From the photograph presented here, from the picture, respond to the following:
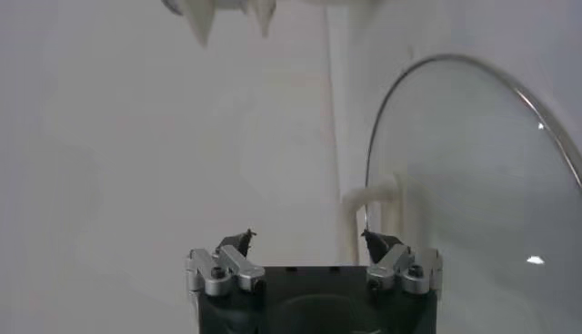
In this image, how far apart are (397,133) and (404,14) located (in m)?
0.106

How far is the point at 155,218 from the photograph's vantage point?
1.766ft

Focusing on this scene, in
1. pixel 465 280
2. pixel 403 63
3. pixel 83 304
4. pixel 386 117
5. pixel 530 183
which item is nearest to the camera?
pixel 530 183

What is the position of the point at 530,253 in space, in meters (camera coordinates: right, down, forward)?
(0.118, 0.042, 0.146)

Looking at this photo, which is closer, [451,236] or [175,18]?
[451,236]

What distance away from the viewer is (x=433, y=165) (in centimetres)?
23.0

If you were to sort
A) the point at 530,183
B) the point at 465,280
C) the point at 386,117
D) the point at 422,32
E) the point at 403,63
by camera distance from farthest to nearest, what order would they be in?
1. the point at 386,117
2. the point at 403,63
3. the point at 422,32
4. the point at 465,280
5. the point at 530,183

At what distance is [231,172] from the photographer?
1.841ft

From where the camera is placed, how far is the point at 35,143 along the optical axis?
507 millimetres

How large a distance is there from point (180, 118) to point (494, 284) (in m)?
0.517

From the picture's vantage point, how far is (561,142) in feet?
0.420

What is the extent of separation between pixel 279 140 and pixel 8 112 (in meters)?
0.463

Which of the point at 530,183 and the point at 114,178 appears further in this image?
the point at 114,178

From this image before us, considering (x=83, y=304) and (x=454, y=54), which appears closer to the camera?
(x=454, y=54)

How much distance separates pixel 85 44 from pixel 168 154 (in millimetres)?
240

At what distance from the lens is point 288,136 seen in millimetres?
572

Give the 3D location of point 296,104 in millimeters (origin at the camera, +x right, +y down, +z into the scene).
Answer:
(8, -121, 573)

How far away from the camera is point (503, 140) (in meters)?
0.160

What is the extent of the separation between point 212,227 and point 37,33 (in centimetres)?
45.1

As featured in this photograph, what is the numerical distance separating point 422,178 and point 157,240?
1.551ft

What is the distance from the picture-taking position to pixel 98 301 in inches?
20.57

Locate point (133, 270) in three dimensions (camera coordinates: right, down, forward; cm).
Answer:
(-28.6, 18.3, 53.2)

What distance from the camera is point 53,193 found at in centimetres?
51.0
